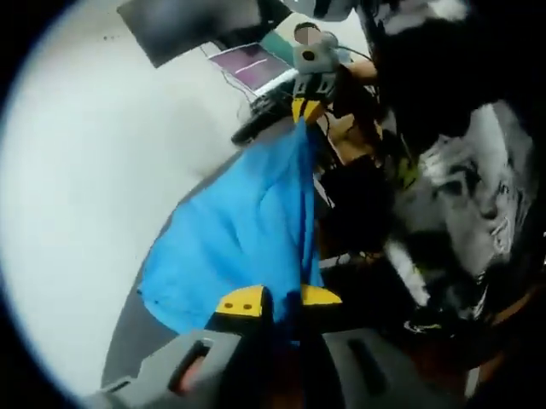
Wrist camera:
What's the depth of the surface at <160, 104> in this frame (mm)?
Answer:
841 millimetres
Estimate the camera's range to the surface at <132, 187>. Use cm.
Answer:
62.5 centimetres
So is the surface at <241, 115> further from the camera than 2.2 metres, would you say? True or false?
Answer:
False
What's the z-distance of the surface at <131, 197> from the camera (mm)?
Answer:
611 millimetres
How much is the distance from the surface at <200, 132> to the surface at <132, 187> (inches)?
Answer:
24.8 inches
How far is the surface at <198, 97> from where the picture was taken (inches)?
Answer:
44.9 inches
